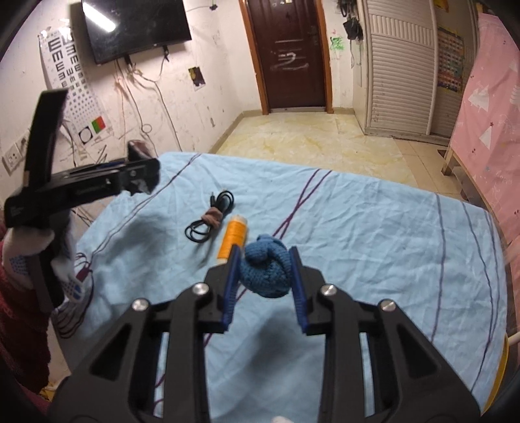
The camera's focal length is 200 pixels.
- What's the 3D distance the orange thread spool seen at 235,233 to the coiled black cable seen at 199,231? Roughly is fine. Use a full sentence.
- In the real scene, the orange thread spool seen at 235,233 and the coiled black cable seen at 199,231 are separated by 0.04 m, point to point.
